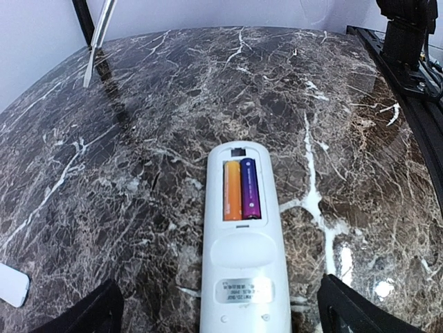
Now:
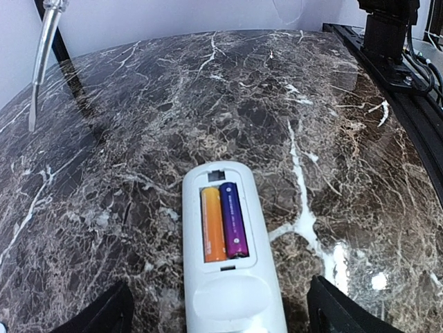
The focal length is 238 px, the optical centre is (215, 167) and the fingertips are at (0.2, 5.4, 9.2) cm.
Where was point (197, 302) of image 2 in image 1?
[214, 253]
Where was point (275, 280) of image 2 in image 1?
[281, 242]
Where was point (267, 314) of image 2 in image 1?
[272, 267]
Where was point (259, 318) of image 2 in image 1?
[265, 269]
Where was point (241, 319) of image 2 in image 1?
[250, 268]
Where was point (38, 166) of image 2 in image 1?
[71, 138]
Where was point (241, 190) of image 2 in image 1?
[259, 165]
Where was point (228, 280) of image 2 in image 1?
[242, 235]
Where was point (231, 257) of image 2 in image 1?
[246, 218]
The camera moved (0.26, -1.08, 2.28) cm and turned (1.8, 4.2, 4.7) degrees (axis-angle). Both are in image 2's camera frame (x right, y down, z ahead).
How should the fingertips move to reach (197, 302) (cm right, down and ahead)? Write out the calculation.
Match in image 1: (214, 253)
Lens distortion: too large to triangulate
Depth by eye ≈ 9.1 cm
Right of the camera ≈ -0.8 cm
Down from the camera ≈ 5.8 cm
From the fingertips = (right, down, depth) - fingertips = (-0.8, 5.8, 9.1) - (0.2, 5.4, 9.2) = (-1.0, 0.4, -0.1) cm
If I closed now, would that point be between the fingertips? yes
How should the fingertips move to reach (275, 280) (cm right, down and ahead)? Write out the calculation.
Match in image 1: (281, 242)
Lens distortion: too large to triangulate
Depth by eye ≈ 9.5 cm
Right of the camera ≈ 2.6 cm
Down from the camera ≈ 5.0 cm
From the fingertips = (right, down, depth) - fingertips = (2.6, 5.0, 9.5) - (0.2, 5.4, 9.2) = (2.4, -0.4, 0.3) cm
If I closed now, would that point be between the fingertips? maybe
